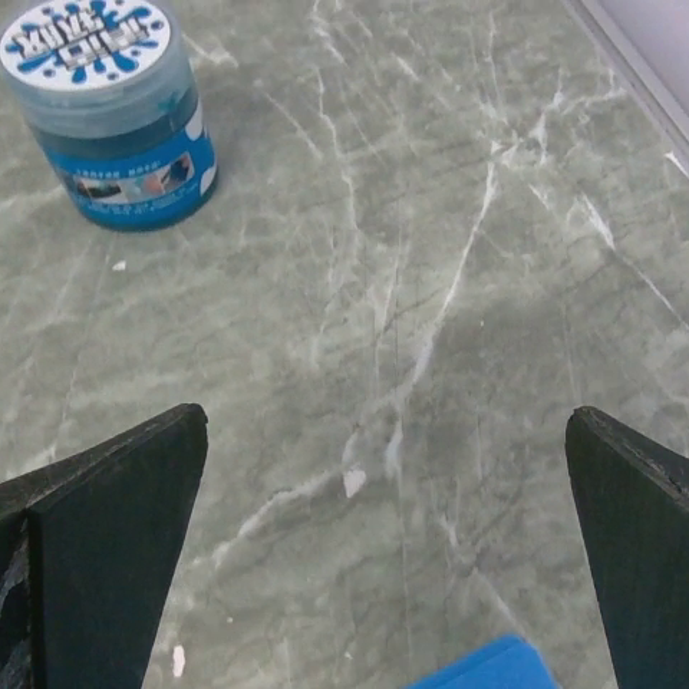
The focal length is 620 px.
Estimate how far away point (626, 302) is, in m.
0.260
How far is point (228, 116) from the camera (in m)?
0.304
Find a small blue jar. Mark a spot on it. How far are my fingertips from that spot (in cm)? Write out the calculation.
Where the fingertips would meet: at (386, 420), depth: about 14.9 cm
Small blue jar: at (111, 116), depth: about 21.7 cm
Ahead = object depth - fingertip depth = 21.7 - 14.9 = 6.8 cm
Right of the fingertips: about -9.9 cm
Down from the fingertips: about -9.7 cm
Total distance = sqrt(ahead^2 + right^2 + down^2) = sqrt(6.8^2 + (-9.9)^2 + (-9.7)^2) = 15.4 cm
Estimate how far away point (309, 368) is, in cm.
23.6
